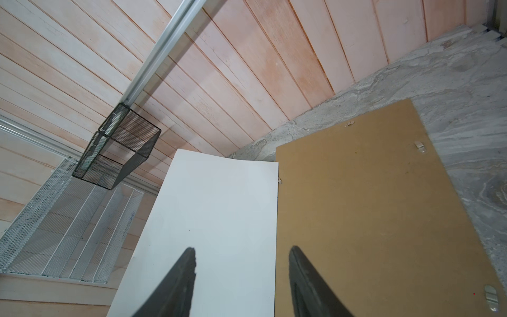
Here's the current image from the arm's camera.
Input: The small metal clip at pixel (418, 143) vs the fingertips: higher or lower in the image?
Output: higher
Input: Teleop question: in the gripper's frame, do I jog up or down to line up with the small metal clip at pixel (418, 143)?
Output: down
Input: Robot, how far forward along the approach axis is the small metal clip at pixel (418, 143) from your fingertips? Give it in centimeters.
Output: 21.0
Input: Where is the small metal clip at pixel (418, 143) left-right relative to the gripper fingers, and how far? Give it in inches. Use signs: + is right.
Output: 11.9
